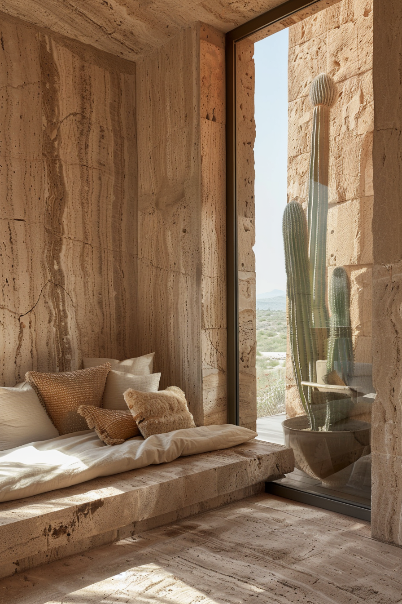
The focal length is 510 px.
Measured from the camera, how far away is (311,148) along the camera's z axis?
2.76 metres

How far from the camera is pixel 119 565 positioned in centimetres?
202

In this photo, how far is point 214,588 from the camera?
1849 mm

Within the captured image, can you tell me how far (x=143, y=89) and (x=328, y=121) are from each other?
1.64 metres

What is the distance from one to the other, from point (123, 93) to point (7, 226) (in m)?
1.37

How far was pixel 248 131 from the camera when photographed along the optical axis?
3258mm

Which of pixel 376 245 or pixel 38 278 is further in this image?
pixel 38 278

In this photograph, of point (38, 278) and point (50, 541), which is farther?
point (38, 278)

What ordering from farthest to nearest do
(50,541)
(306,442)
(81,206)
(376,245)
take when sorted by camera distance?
(81,206), (306,442), (376,245), (50,541)

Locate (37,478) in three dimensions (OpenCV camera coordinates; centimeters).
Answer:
(-69, 74, 213)

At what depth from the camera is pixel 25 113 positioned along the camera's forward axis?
3.20 metres

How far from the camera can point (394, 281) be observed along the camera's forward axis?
2258mm

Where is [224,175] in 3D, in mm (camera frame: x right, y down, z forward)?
(155, -845, 3391)

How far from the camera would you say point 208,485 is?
2463 mm

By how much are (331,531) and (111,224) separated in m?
2.43

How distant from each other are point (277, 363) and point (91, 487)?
4.22 feet

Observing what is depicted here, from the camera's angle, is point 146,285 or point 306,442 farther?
point 146,285

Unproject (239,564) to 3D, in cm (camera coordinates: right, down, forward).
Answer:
(15, 105, 202)

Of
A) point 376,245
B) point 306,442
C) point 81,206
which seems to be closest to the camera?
point 376,245

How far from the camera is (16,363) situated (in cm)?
315

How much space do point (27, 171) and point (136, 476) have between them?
2.01m

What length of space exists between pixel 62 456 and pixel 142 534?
516 mm

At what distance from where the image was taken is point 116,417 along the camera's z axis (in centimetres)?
274
